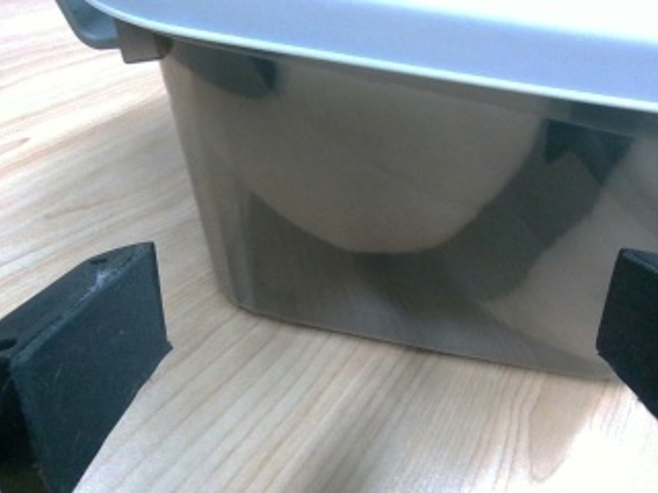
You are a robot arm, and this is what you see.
is pixel (x=241, y=70) further away than 1.7 inches from cam
Return a boolean. true
How far from the camera would you say pixel (x=607, y=385) is, in inches? Approximately 7.4 inches.
Is pixel (x=541, y=128) nearer to the camera than pixel (x=615, y=444), or the other way round? Pixel (x=541, y=128) sits closer.
I need to know: is pixel (x=161, y=440) over 4 inches from the camera? Return a boolean. true
Guess how far pixel (x=210, y=385) is from the lens. I need it in inches. I'd estimate 6.5 inches.
What distance is pixel (x=165, y=243) from the camera at, in inches? Pixel (x=165, y=243) sits about 8.1 inches away.
